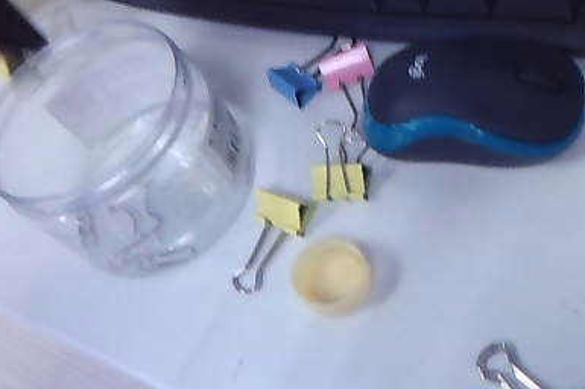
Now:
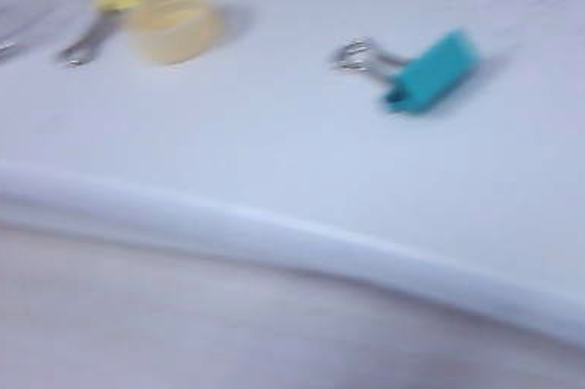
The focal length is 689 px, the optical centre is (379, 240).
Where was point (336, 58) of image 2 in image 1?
[479, 362]
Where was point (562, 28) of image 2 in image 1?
out of view
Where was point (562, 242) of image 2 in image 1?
out of view
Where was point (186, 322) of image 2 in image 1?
out of view
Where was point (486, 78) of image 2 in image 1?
out of view
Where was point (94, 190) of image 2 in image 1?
out of view
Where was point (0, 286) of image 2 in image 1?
out of view
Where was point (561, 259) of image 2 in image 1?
out of view
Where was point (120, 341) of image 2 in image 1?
out of view
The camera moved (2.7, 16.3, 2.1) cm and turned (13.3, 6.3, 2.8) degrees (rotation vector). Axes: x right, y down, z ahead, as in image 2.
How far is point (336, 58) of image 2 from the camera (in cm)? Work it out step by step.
In image 1: (479, 362)
Lens distortion: small
Without the rotation = (479, 362) rotated by (-13.3, -6.3, -2.8) degrees = (417, 531)
Shift in y = 531 - 58 = 473 px
Pixels from centre = 531 - 240 = 291 px
Depth = (focal length * move down - pixels from centre * move ahead) / shift = (689 * 16.3 - 291 * 2.1) / 473 = (11230.7 - 611.1) / 473 = 10619.6 / 473 = 22.5 cm
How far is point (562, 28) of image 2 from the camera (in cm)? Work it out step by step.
In image 1: out of view, so can't triangulate
Estimated depth: about 21.1 cm
